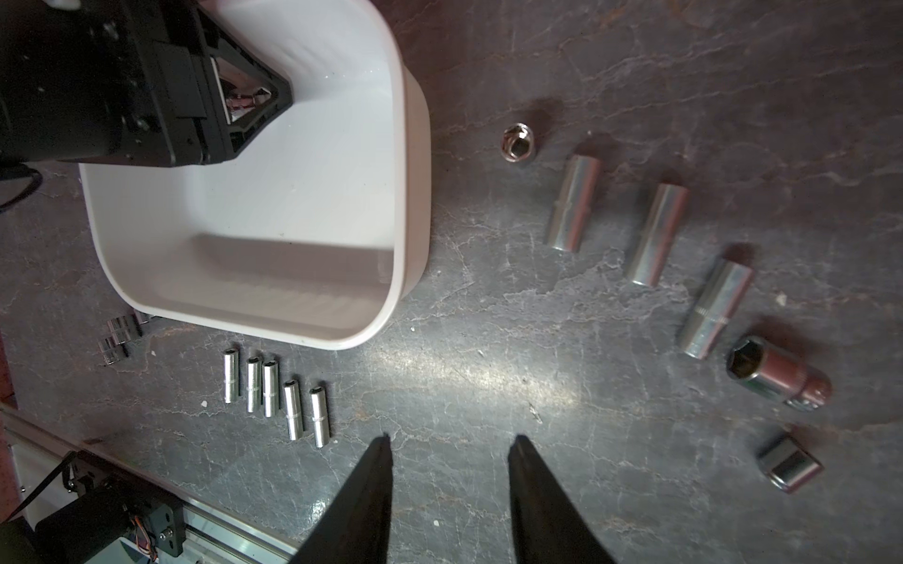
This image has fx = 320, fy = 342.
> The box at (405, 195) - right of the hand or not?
no
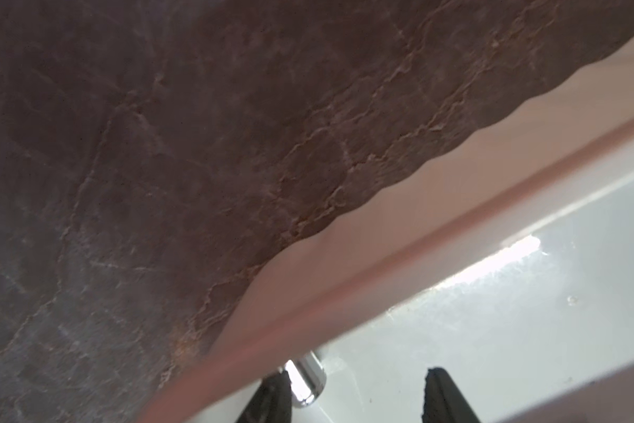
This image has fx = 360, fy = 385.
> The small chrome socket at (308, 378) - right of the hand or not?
no
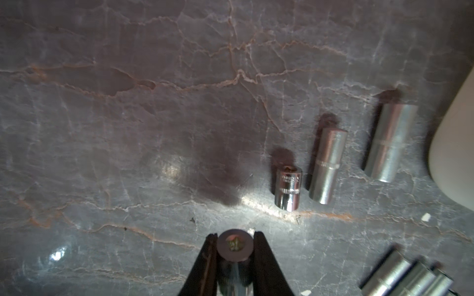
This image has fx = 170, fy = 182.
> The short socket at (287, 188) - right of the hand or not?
yes
